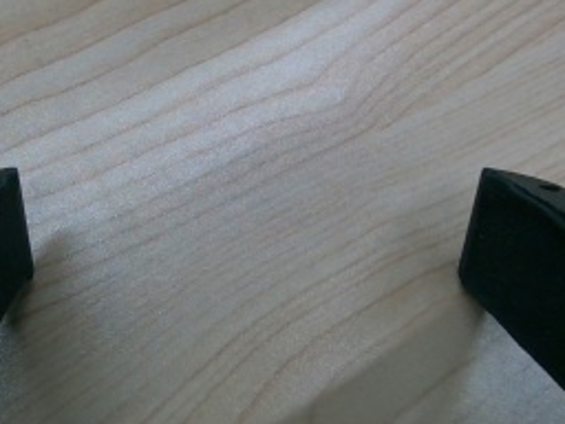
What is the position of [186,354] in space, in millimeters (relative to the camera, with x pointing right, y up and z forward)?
(-19, -28, 92)

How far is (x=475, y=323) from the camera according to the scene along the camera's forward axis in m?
0.103

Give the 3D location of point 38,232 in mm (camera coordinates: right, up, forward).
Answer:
(-52, -5, 96)

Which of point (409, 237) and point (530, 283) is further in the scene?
point (409, 237)

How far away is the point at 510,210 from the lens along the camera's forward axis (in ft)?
0.277

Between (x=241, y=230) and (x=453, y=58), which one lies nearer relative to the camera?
(x=241, y=230)

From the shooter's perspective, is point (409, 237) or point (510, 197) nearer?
point (510, 197)

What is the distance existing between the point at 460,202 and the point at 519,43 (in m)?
0.051

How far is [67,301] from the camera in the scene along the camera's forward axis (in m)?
0.092

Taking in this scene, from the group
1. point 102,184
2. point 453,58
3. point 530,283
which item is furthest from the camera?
point 453,58

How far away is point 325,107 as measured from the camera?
118mm

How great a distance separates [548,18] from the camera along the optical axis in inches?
5.43

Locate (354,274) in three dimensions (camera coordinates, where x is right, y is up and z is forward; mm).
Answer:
(14, -13, 103)

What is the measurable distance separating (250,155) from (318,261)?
0.028 m

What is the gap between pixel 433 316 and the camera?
0.336 feet

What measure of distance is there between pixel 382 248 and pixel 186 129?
0.169ft

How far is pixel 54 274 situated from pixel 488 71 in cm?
11.5

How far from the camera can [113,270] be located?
9.6 centimetres

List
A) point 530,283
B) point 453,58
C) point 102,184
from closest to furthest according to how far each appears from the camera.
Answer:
point 530,283
point 102,184
point 453,58

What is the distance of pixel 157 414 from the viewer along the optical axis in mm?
87

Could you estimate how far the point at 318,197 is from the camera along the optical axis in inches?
4.27

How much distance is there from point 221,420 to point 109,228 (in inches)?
1.76
